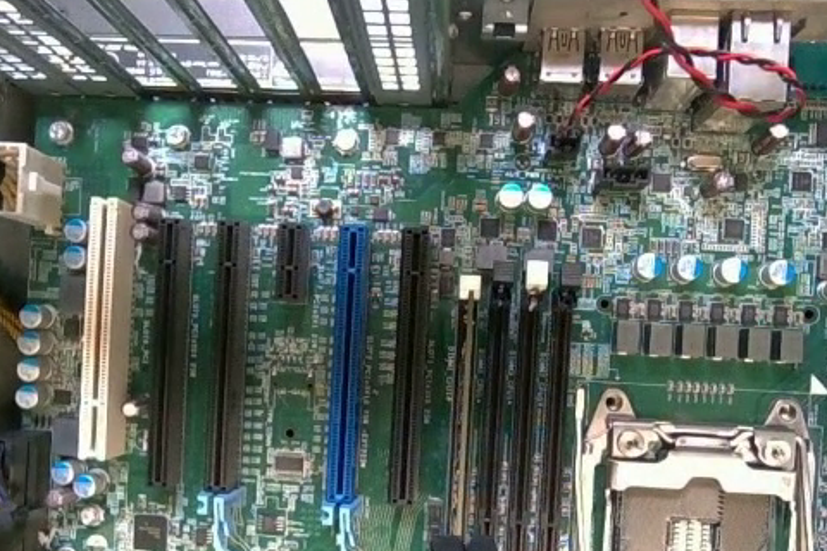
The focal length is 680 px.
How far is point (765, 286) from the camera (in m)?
0.219
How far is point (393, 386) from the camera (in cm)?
22.0
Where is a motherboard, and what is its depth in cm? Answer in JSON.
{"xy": [290, 426], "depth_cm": 23.0}
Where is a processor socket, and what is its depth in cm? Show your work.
Location: (703, 546)
Edges: (603, 534), (809, 523)
Apparent span = √((809 − 603)² + (534 − 523)²) = 206 px
True span ≈ 6.7 cm
Distance = focal length × true span / apparent span = 680 × 6.7 / 206 = 22.1 cm
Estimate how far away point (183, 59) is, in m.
0.203
